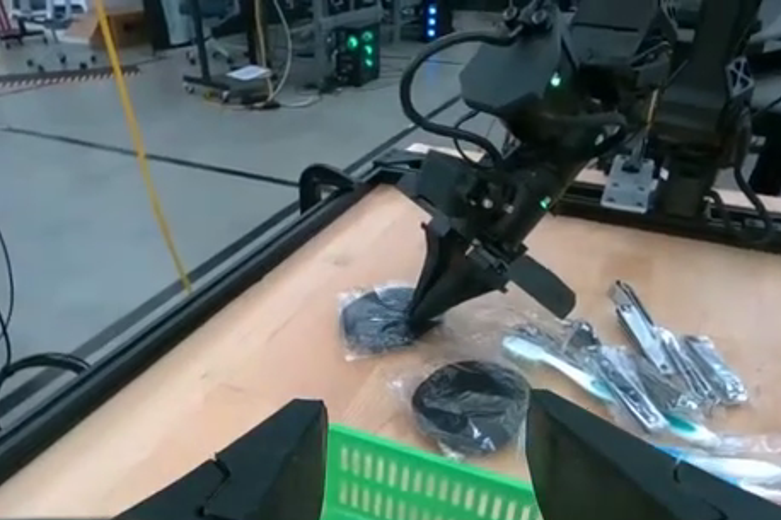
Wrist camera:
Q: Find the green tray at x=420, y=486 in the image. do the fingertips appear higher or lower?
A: Higher
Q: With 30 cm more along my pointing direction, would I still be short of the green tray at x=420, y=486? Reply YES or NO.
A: NO
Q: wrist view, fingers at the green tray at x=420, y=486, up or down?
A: Down
